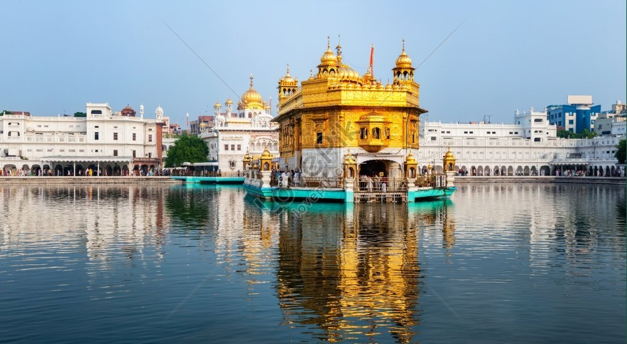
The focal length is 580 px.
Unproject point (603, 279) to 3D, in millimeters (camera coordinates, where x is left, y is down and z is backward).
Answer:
(-6255, 2326, -12508)

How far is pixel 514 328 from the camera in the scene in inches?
360

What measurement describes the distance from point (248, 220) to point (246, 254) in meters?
8.57

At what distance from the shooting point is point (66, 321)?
30.8 feet

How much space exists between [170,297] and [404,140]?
2739cm

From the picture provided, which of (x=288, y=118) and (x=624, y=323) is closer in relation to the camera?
(x=624, y=323)

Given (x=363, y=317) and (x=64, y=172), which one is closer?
(x=363, y=317)

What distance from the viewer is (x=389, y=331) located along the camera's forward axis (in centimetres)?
896

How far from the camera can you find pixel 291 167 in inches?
1645

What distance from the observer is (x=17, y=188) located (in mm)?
53500

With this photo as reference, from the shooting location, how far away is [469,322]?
30.9 feet

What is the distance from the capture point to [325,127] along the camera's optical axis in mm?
36406

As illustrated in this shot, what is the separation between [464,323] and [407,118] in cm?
2831

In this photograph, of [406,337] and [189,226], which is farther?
[189,226]

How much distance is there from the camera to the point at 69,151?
77.4 meters

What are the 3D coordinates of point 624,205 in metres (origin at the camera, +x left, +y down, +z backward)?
(-18.35, 1.96, -34.25)

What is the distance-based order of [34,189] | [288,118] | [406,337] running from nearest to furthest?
[406,337] → [288,118] → [34,189]

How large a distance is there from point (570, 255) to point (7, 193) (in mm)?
42496

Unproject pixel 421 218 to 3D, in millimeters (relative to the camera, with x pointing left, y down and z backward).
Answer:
(-4622, 1983, -24781)

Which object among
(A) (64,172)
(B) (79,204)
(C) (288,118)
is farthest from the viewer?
(A) (64,172)

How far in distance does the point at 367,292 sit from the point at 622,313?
14.5 ft

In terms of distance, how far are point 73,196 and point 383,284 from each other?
1330 inches

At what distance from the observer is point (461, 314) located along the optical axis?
387 inches
